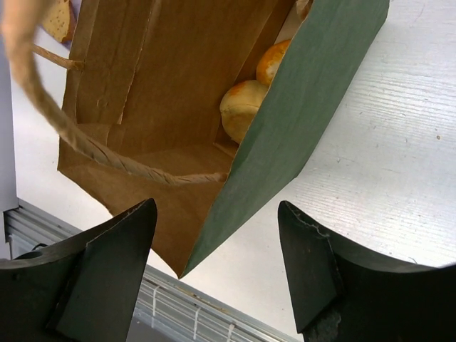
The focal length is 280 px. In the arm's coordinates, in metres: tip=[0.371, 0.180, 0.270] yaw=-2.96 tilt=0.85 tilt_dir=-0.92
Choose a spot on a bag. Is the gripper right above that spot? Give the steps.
Bag: pixel (154, 64)
Spot straight below the gripper: (220, 204)
Gap right in the image ~ -0.078 m
Gap up in the image ~ 0.089 m
Image right, in the arm's axes = (cos(yaw), sin(yaw)) = (cos(-2.96), sin(-2.96)) = (-0.984, -0.181)
Image up, in the arm's axes = (-sin(yaw), cos(yaw)) = (0.181, -0.984)
Move = gap right * image right + gap up * image up = -0.078 * (-0.984, -0.181) + 0.089 * (0.181, -0.984) = (0.093, -0.073) m
Target = tip + move = (0.371, 0.180) + (0.093, -0.073) = (0.464, 0.107) m
Distance to move = sqrt(0.093**2 + (-0.073)**2) = 0.118 m
Lined up (within 0.02 m)? 0.118 >= 0.02, so no
